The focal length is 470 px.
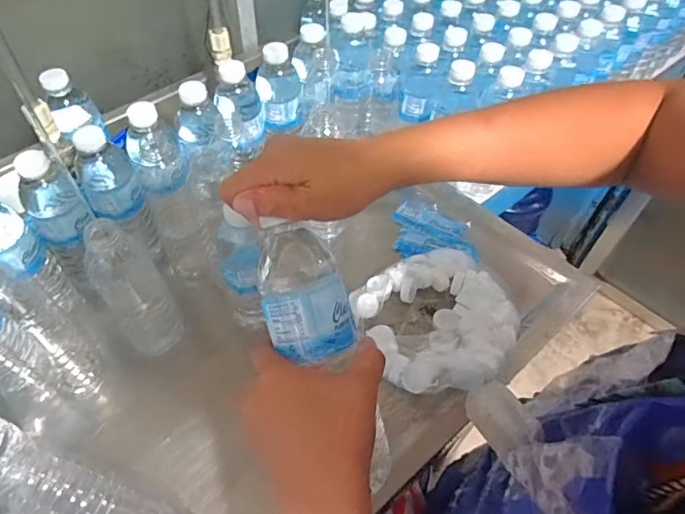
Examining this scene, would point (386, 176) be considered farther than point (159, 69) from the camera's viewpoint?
No

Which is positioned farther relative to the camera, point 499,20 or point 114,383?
point 499,20

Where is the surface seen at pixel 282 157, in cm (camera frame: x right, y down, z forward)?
(-4.0, -6.6, 31.1)

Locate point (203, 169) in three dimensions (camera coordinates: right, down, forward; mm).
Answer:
(-175, -110, 584)

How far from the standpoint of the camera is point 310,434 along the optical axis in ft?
0.925

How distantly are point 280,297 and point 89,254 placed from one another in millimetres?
332

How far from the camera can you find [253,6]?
2.479 ft

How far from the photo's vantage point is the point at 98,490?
44.6 centimetres

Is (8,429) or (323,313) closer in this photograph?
(323,313)

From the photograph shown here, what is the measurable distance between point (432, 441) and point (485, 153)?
31.5cm

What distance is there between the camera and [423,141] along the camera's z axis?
0.336 m

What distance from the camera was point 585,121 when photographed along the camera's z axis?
1.161 feet

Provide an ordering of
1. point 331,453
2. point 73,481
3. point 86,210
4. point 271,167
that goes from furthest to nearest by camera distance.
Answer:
point 86,210
point 73,481
point 271,167
point 331,453

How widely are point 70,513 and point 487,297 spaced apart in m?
0.491

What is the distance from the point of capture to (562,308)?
61.4cm

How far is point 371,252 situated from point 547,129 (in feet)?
1.167

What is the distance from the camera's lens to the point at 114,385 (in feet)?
1.800

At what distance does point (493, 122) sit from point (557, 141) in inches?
1.87

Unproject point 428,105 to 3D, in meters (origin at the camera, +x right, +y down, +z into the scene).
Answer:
(0.126, -0.224, 0.712)

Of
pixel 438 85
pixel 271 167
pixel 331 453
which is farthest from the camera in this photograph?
pixel 438 85

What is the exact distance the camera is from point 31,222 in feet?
1.593

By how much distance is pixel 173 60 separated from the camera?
2.545 feet

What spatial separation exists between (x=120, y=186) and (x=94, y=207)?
0.038 m
